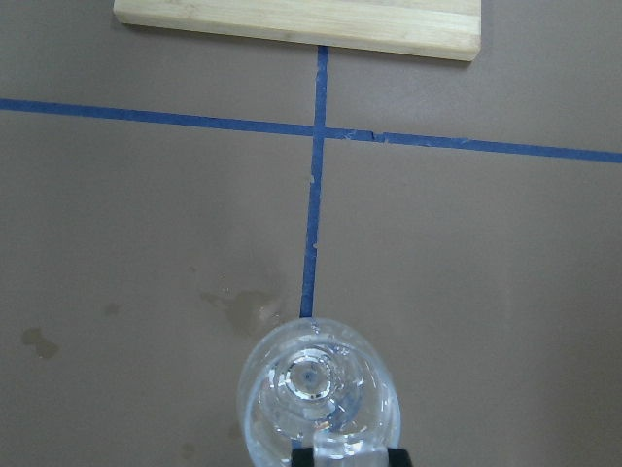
How far back from the lens is pixel 226,176, in millimetres? No need to be exact. Answer: 394 millimeters
Find the real distance, not the image one, between pixel 224,162 and pixel 449,208. Report lengths in millimetres. No need to be exact. Answer: 204 millimeters
Tell me the distance between the camera and pixel 224,162. Report lengths in millimetres. No need to be exact. Answer: 396 millimeters
Along the viewing direction, how far away is pixel 63,362, in millimetres? No need to be exact. Answer: 362 millimeters
Distance of pixel 173,104 from the lens, in millimetres? No need to be exact. Answer: 401 millimeters
Determine whether pixel 449,208 is located at a distance greater than 600 millimeters from the camera. True or false? Answer: False
For the log: distance between pixel 173,104 and pixel 63,362, in millimetres? No need to be exact. Answer: 235 millimeters
Along the viewing direction, how far away is pixel 566,247, in millimetres? No need to be exact. Answer: 404 millimeters
